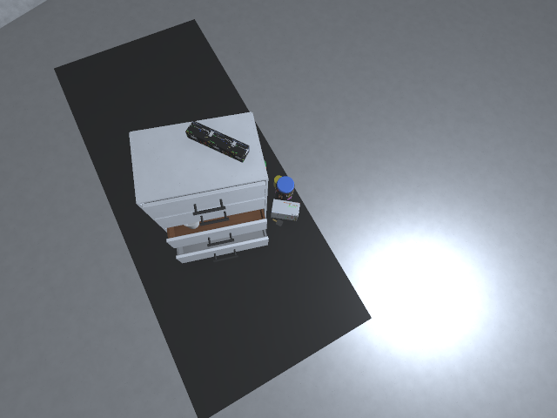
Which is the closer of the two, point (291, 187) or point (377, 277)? point (291, 187)
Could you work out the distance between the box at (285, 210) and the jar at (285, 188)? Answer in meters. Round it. approximately 0.1 meters
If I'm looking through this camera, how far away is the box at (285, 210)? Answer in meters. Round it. approximately 1.4 meters
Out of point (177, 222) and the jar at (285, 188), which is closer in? point (177, 222)
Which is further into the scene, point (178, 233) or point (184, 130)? point (178, 233)
